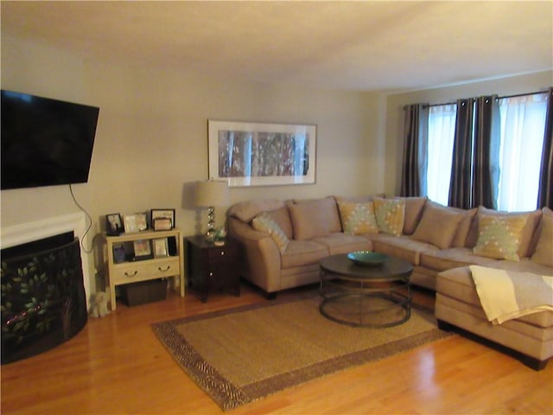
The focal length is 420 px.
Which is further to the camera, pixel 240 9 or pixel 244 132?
pixel 244 132

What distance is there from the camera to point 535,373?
280 centimetres

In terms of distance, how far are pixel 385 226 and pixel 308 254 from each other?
4.17 feet

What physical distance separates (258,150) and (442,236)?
2.27m

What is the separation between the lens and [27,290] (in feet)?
9.61

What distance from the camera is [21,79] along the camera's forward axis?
3.09 m

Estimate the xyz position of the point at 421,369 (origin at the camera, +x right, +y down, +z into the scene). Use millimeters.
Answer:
(990, 1108, 2848)

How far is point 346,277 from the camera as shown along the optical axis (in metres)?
3.43

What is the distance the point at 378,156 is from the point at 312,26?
3478 mm

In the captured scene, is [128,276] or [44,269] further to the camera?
[128,276]

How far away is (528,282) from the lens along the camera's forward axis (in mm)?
2988

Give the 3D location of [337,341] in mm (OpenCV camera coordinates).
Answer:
(476, 1043, 3254)

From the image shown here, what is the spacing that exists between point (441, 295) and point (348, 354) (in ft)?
3.24

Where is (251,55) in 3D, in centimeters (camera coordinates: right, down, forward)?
(-21, -131, 360)

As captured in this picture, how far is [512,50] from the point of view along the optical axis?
3414 mm

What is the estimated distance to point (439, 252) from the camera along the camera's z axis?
423cm

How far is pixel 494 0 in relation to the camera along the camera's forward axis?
2.34 meters

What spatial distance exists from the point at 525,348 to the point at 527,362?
11 centimetres

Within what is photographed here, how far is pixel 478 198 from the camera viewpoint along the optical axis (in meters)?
4.66

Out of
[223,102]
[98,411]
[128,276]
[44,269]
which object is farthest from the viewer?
[223,102]

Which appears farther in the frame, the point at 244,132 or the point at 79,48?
the point at 244,132

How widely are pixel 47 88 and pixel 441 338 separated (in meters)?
3.72

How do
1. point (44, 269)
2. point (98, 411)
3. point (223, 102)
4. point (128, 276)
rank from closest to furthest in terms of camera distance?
point (98, 411) → point (44, 269) → point (128, 276) → point (223, 102)
